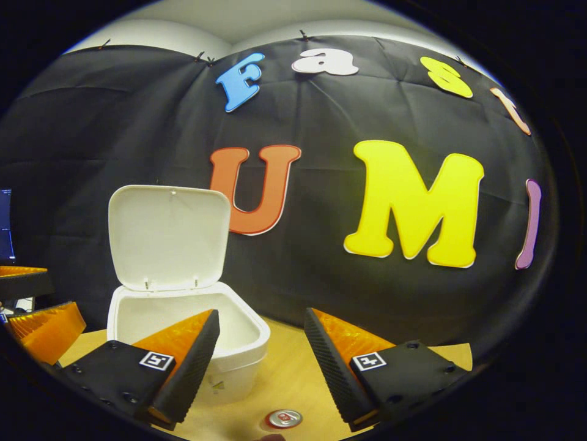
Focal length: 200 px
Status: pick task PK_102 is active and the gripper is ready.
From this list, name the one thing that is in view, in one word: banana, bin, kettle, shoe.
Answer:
Bin
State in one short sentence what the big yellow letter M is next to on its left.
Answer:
The yellow M is next to a red-orange letter U.
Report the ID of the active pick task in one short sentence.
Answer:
The active pick task is PK_102.
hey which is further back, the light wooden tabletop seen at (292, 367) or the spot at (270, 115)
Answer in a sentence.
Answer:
It would be the spot at (270, 115).
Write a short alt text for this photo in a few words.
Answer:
Robot grippers facing an open white bin
